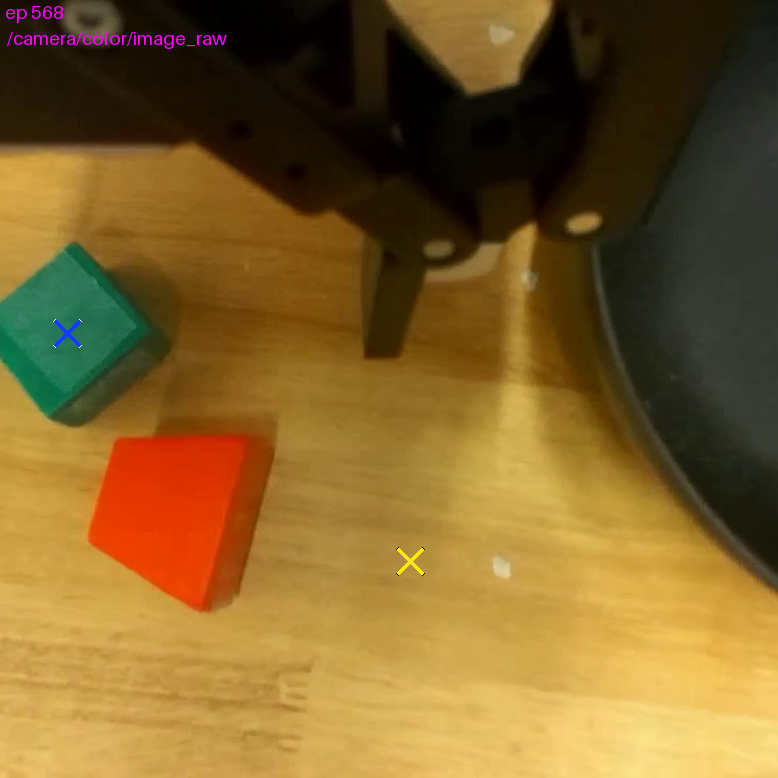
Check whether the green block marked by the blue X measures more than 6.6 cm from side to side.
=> no
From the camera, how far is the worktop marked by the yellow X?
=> 20.8 cm
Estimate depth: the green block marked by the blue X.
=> 19.8 cm
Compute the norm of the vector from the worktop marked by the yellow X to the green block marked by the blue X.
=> 10.6 cm
